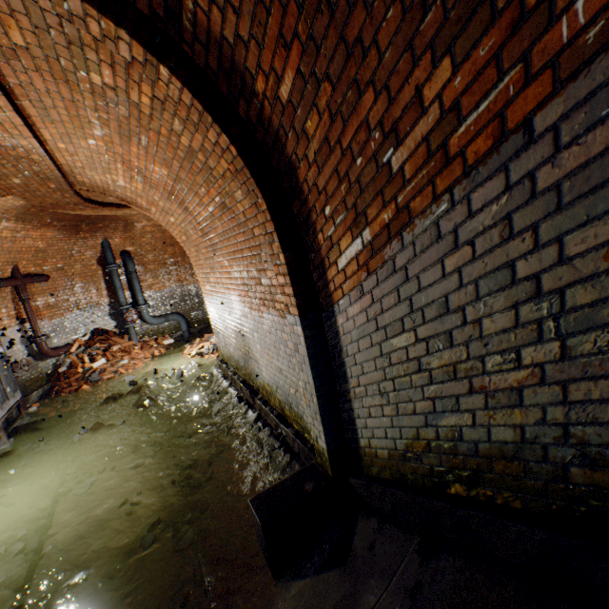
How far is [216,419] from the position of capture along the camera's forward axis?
5.56 metres

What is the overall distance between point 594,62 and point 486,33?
37cm

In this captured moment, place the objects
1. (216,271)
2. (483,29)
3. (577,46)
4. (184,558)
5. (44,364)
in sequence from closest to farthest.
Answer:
(577,46), (483,29), (184,558), (216,271), (44,364)

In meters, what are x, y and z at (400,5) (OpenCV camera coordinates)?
(0.39, -1.22, 1.24)

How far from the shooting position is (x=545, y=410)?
1.26m

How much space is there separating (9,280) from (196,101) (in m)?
8.08

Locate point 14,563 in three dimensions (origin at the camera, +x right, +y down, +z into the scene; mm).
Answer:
(-3267, 2924, 3434)

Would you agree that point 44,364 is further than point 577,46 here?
Yes

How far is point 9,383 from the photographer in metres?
6.19

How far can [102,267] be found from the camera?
962 cm

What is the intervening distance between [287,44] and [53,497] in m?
6.20

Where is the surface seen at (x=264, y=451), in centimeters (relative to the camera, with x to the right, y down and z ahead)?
(-55, 201, 417)

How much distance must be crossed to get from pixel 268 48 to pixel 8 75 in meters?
2.48

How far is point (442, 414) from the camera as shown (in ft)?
5.75

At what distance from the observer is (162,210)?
5.62 m

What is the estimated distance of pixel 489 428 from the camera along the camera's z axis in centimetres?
151

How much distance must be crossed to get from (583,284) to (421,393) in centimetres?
104

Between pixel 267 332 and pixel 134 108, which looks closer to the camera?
pixel 134 108

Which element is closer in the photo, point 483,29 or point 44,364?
point 483,29

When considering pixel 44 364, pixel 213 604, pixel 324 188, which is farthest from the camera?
pixel 44 364

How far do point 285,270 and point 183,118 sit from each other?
4.91ft

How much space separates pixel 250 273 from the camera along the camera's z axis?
151 inches

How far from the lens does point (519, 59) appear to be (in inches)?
40.0
